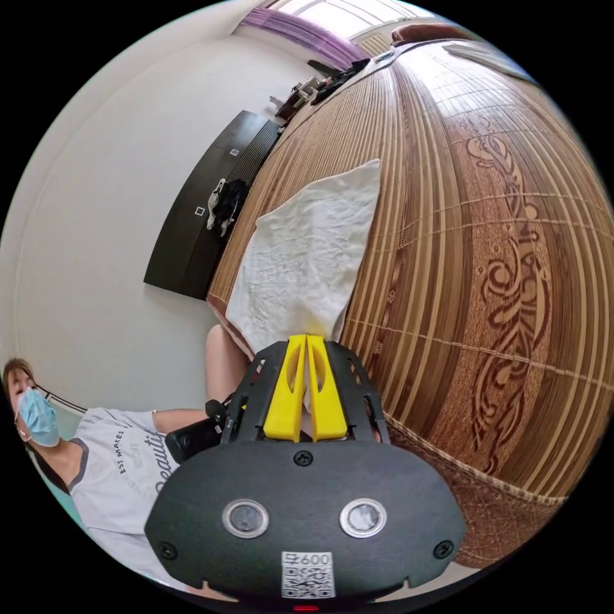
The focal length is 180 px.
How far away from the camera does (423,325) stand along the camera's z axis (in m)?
0.115

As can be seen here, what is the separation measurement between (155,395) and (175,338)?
654mm

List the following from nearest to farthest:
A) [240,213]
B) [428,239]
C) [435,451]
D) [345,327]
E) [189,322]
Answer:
[435,451], [428,239], [345,327], [240,213], [189,322]

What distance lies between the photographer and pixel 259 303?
36.5 centimetres

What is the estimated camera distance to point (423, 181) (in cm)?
12.8

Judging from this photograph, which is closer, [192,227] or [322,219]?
[322,219]

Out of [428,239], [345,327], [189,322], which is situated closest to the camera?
[428,239]

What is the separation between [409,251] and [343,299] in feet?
0.271

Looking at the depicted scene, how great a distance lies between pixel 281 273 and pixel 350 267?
0.527 feet

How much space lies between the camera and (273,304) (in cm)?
31.5

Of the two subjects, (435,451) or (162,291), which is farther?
(162,291)

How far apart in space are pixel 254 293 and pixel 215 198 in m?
1.036

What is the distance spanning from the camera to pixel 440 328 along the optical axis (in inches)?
4.01

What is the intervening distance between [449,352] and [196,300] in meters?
1.703

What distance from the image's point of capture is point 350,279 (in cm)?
19.0

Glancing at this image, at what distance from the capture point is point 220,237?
1.329 meters

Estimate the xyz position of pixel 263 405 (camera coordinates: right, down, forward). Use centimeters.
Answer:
(-1.7, 3.5, 6.5)

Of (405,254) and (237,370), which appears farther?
(237,370)

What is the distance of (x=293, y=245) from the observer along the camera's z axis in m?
0.311

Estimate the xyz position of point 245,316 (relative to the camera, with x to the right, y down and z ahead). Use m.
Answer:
(-0.146, 0.005, 0.417)

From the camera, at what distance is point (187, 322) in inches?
55.27

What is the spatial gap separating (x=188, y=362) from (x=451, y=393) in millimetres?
1839

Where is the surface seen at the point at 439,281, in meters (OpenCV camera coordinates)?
(0.094, -0.023, 0.107)
